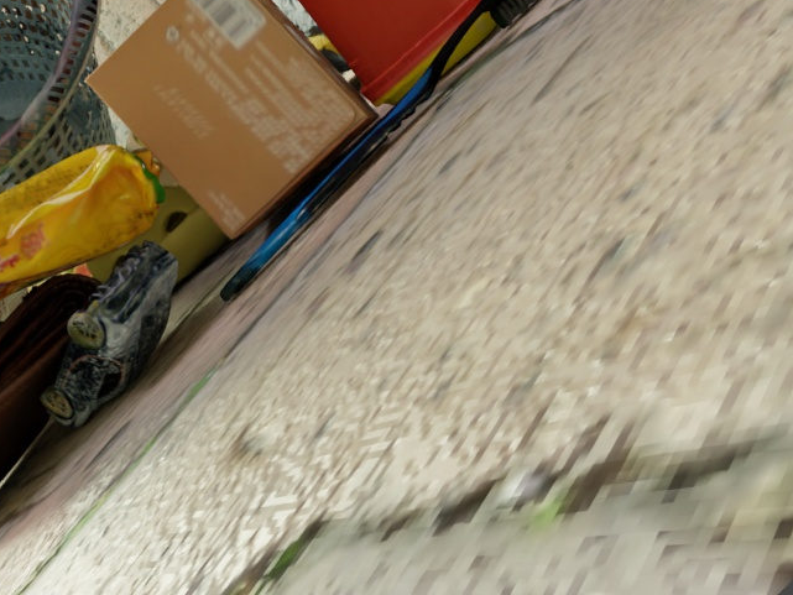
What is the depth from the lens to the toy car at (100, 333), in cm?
46.7
